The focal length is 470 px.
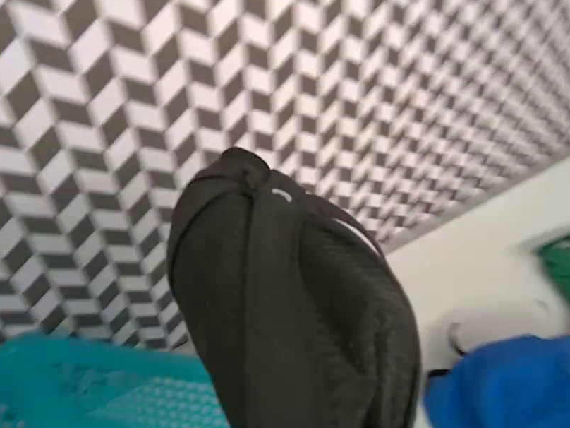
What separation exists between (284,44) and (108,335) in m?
0.33

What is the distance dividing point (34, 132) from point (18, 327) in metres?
0.20

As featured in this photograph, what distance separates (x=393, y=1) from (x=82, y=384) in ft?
1.44

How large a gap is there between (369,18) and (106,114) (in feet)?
0.79

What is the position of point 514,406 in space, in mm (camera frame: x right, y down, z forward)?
(194, 152, 417)

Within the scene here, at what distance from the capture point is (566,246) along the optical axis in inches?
24.14

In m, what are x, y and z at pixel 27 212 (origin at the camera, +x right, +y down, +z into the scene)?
(-0.207, 0.000, 0.374)

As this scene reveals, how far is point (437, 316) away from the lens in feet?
1.87

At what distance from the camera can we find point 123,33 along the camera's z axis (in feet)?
1.06

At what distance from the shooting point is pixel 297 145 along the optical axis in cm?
47.4

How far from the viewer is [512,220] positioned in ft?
2.23

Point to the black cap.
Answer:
(302, 364)

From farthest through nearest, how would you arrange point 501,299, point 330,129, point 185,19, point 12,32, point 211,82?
point 501,299
point 330,129
point 211,82
point 185,19
point 12,32

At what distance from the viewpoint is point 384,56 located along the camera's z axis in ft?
1.50

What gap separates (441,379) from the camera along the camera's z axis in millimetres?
487

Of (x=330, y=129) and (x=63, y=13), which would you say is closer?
(x=63, y=13)

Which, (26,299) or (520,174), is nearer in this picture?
(26,299)

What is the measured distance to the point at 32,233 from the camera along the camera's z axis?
388mm
